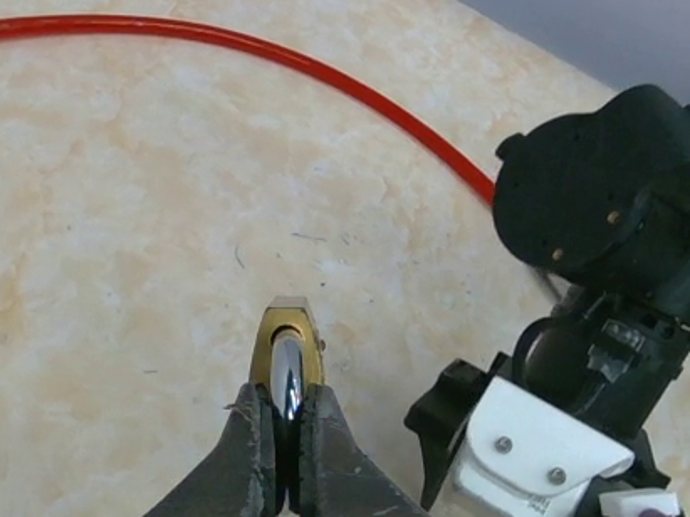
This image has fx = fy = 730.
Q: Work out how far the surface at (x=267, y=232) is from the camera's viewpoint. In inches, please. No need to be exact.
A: Approximately 19 in.
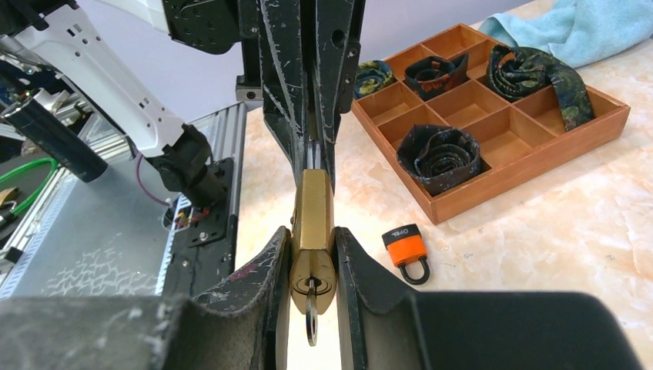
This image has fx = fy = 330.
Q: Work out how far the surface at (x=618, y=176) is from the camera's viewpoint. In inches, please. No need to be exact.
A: Approximately 15 in.
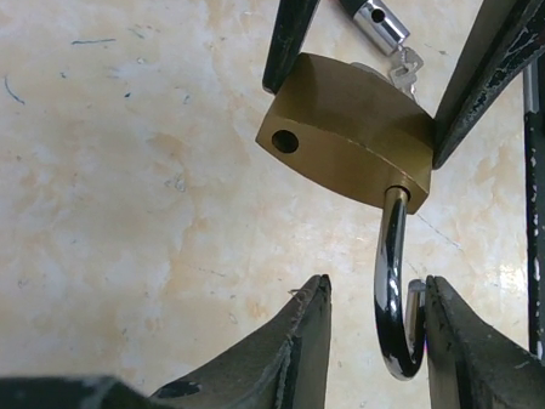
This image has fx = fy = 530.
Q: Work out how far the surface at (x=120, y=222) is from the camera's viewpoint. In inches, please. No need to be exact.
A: Approximately 13 in.
